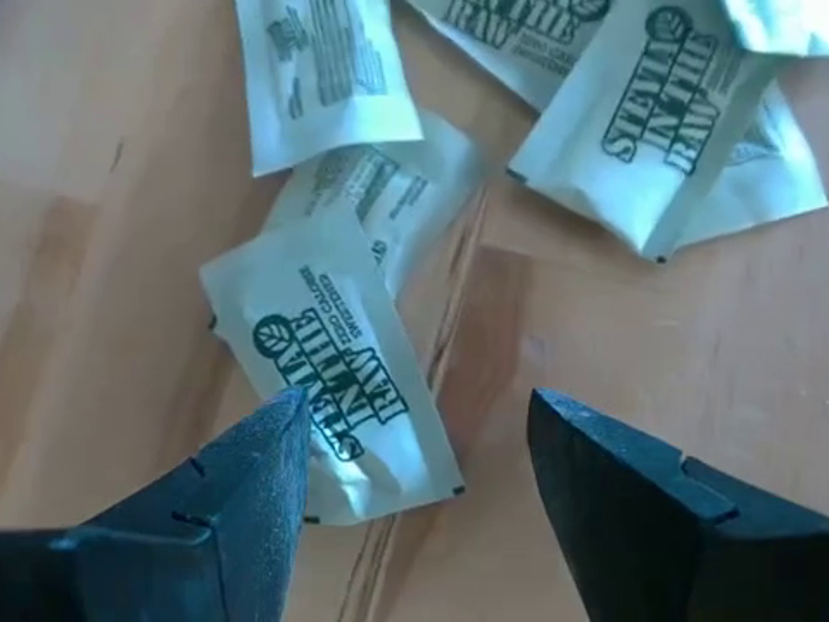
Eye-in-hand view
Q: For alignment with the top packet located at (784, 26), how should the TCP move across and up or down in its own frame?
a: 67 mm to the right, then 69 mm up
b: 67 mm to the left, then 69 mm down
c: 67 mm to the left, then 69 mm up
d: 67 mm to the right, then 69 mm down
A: a
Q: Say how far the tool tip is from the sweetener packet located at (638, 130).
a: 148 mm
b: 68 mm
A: b
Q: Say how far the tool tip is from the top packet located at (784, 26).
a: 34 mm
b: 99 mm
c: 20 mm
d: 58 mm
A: b
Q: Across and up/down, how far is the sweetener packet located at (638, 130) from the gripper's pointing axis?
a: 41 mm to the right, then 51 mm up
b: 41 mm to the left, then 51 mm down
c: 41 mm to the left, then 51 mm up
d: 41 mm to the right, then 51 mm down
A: a
